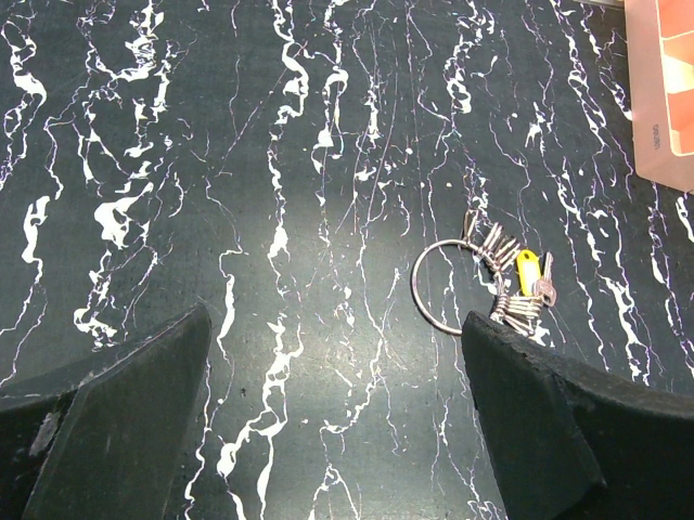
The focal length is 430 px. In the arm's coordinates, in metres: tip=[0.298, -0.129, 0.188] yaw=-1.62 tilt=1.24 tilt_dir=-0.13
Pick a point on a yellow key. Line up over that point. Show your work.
Yellow key: at (528, 272)
Going straight down, the gripper lands at: (282, 372)
Offset right in the picture ≈ 0.214 m
Offset up in the picture ≈ 0.092 m
Picture right, in the arm's axes = (cos(yaw), sin(yaw)) = (cos(-1.62), sin(-1.62)) = (-0.049, -0.999)
Picture up, in the arm's axes = (-sin(yaw), cos(yaw)) = (0.999, -0.049)
Move = offset right * picture right + offset up * picture up = 0.214 * (-0.049, -0.999) + 0.092 * (0.999, -0.049) = (0.081, -0.218) m
Goal = tip + move = (0.298, -0.129) + (0.081, -0.218) = (0.379, -0.347) m
Distance to move = sqrt(0.081^2 + (-0.218)^2) = 0.233 m
Lined up before the move (within 0.02 m)? 0.233 >= 0.02, so no
